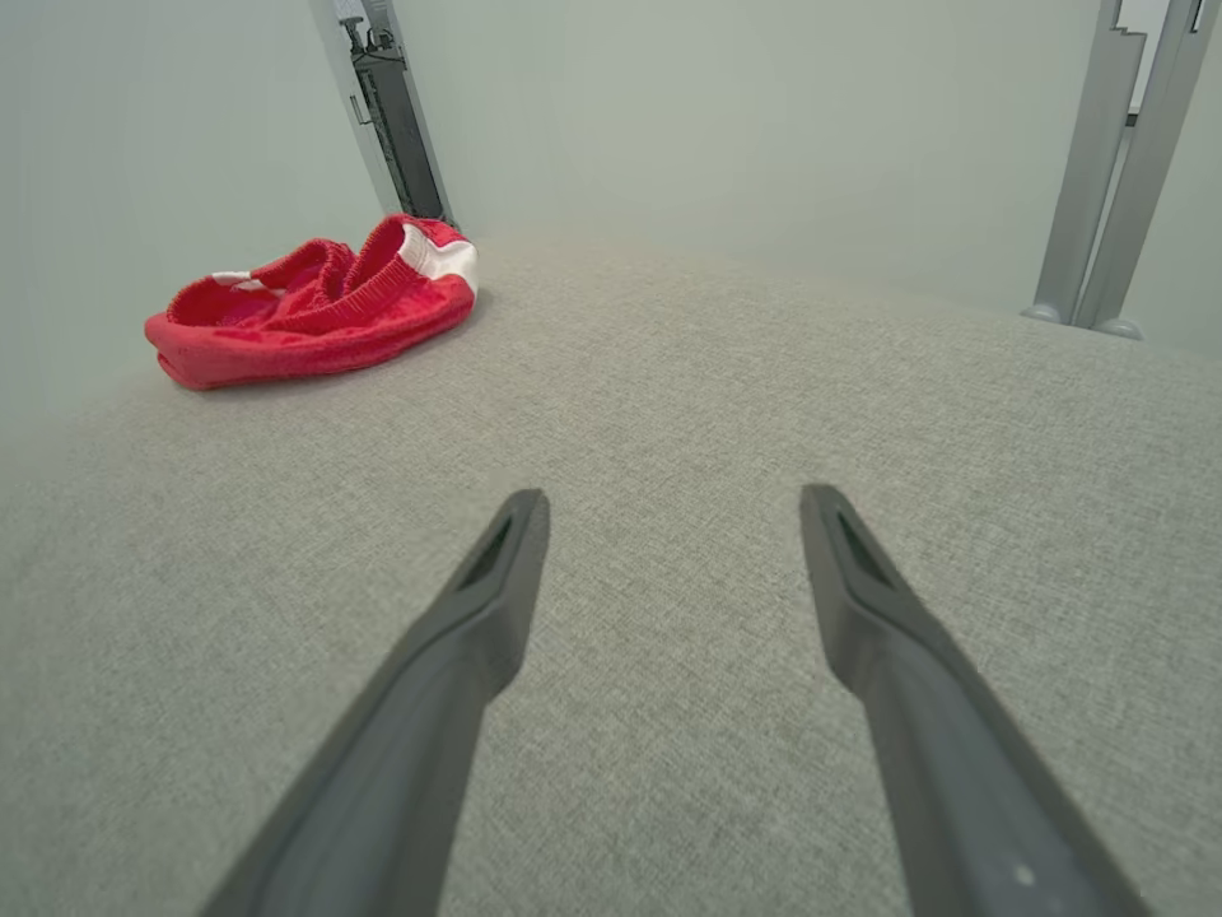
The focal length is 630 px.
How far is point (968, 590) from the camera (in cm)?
17.7
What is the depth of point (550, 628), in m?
0.19
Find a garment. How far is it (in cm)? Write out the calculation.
Location: (321, 313)
Opposite edges: (158, 358), (475, 261)
Size in the image = sqrt((475 - 158)^2 + (358 - 261)^2) = 332 px
Real size ≈ 19.1 cm
Depth = focal length * real size / size in the image = 630 * 19.1 / 332 = 36.2 cm
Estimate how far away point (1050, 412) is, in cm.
24.2
